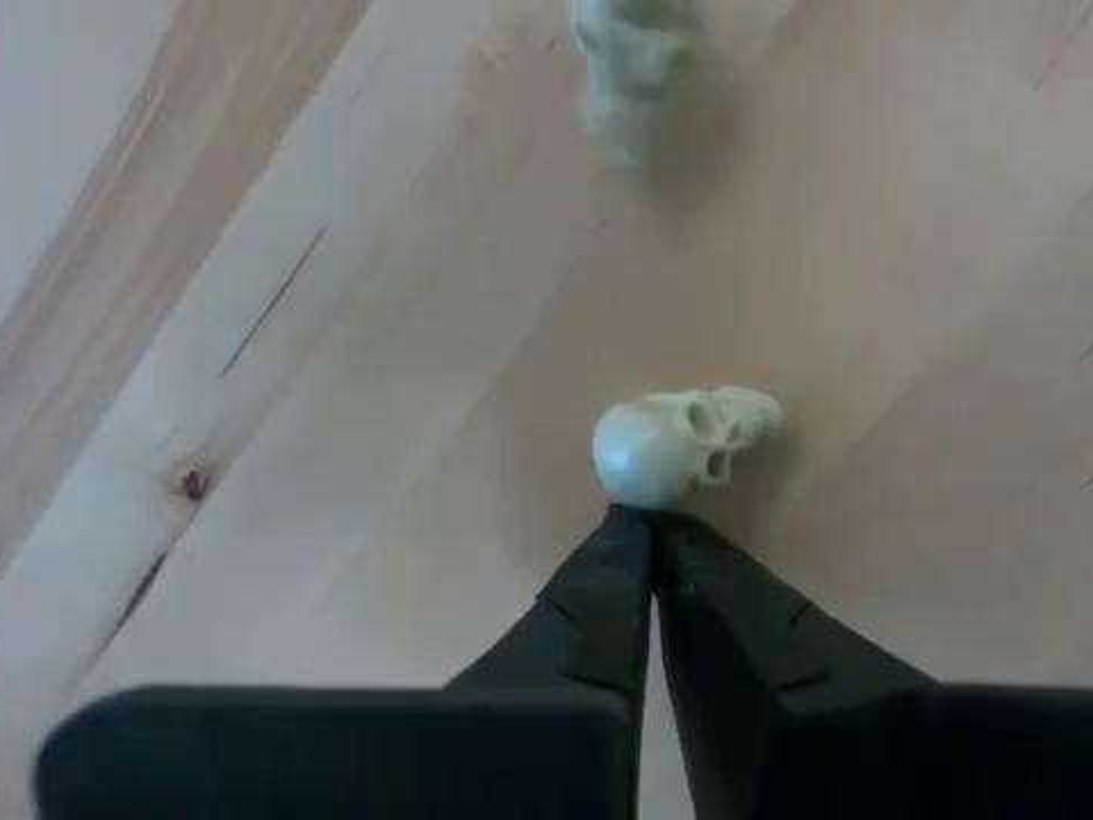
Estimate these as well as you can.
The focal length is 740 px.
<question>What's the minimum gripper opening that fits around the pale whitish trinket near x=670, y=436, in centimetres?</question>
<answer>approx. 1.2 centimetres</answer>
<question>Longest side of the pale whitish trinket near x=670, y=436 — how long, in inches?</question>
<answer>approx. 0.9 inches</answer>
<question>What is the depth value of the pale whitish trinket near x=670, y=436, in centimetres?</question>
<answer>approx. 9.1 centimetres</answer>
